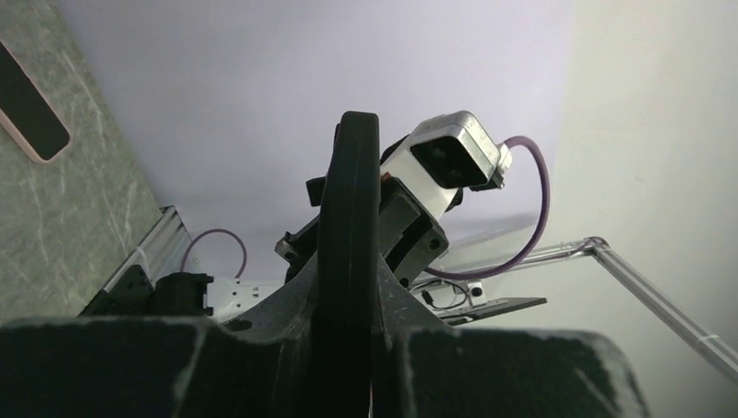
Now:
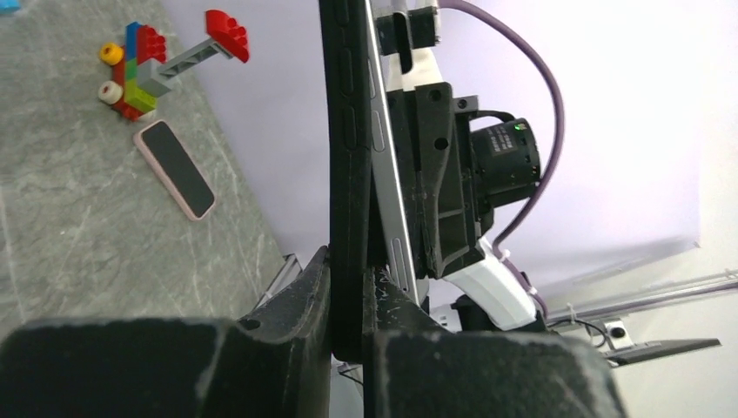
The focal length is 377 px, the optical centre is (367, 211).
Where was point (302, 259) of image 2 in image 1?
[184, 213]
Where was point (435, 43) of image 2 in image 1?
moved
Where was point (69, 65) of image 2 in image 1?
out of view
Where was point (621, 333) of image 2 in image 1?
[479, 292]
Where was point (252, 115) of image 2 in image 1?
[125, 43]
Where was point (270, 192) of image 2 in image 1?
[146, 136]
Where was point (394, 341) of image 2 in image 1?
on the gripper
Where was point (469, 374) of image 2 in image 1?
on the gripper
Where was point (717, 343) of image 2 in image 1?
[545, 301]
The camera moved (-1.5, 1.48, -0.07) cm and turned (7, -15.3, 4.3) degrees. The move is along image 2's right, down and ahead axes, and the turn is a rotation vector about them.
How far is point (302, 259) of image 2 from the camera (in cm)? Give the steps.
Match in image 1: (184, 213)
Lens distortion: small
With the camera's turn undone = (184, 213) rotated by (-7, 15.3, -4.3) degrees = (298, 267)
Disparity in y = 267 - 259 = 8 px, too small to triangulate
Estimated depth ≈ 86.6 cm
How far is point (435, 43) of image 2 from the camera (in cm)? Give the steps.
Match in image 1: it moved, so can't triangulate
Estimated depth ≈ 24.5 cm
